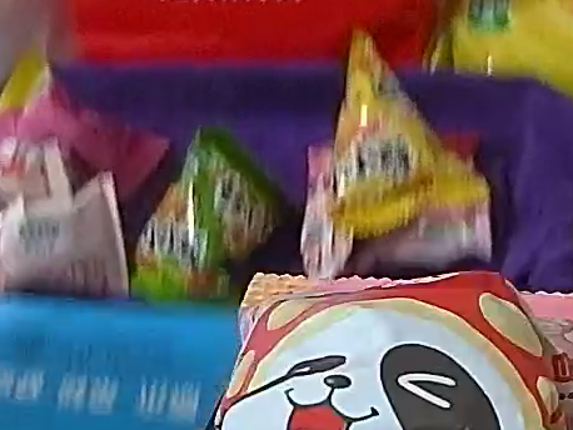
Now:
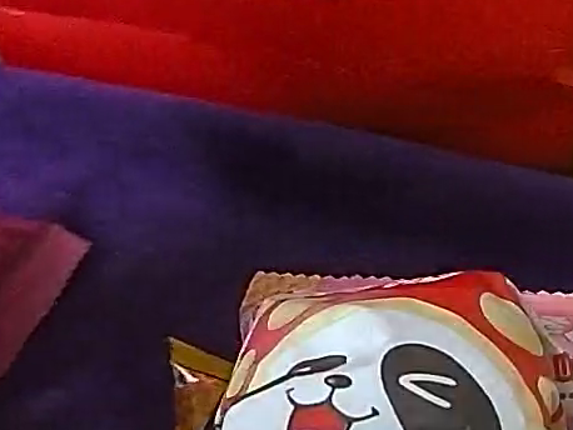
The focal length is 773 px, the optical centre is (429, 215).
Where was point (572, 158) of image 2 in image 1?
[418, 66]
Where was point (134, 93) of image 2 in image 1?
[191, 64]
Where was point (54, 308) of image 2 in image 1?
[155, 171]
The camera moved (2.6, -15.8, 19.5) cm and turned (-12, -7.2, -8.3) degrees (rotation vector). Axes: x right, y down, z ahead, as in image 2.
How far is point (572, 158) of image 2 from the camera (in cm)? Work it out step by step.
Match in image 1: (418, 66)
Lens distortion: small
Without the rotation = (418, 66) rotated by (12, 7.2, 8.3) degrees = (554, -106)
Parallax in y = -106 - 158 = -264 px
Pixels from centre = -106 - 215 = -321 px
Depth = (focal length · move down - pixels from centre · move ahead) / parallax = (773 · (-15.8) - (-321) · 19.5) / (-264) = (-12213.4 - (-6259.5)) / (-264) = -5953.9 / (-264) = 22.6 cm
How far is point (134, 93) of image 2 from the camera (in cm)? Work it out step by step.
Match in image 1: (191, 64)
Lens distortion: too large to triangulate
Depth by eye ≈ 22.8 cm
